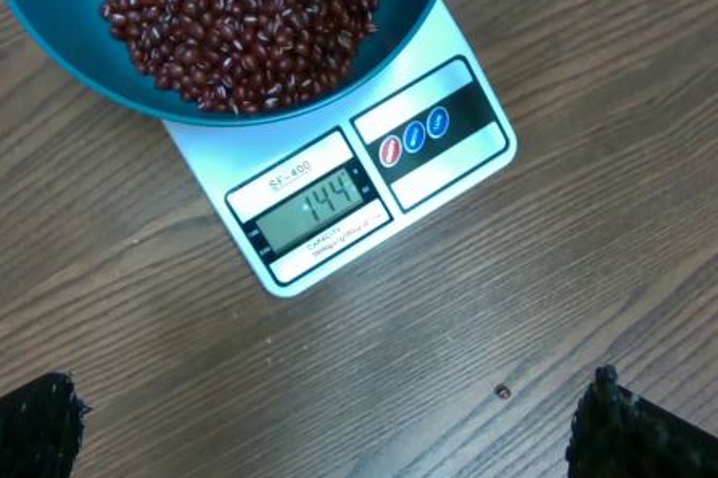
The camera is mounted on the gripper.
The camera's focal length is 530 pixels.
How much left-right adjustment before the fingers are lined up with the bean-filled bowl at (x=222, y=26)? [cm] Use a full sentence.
To be in line with the bean-filled bowl at (x=222, y=26), the fingertips should slide 4.7 centimetres to the left.
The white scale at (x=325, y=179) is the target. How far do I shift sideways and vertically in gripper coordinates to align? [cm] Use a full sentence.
Move the gripper 0.5 centimetres to the left and 2.5 centimetres down.
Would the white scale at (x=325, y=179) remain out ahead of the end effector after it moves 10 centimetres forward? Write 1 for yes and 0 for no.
1
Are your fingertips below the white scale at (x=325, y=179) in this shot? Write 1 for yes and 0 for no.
1.
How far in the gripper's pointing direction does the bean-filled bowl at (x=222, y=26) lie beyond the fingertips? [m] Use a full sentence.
Along the tool axis, the bean-filled bowl at (x=222, y=26) sits beyond the tool tip by 0.157 metres.
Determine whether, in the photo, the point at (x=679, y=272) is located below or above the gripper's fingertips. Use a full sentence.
The point at (x=679, y=272) appears above the gripper's fingertips in the photo.
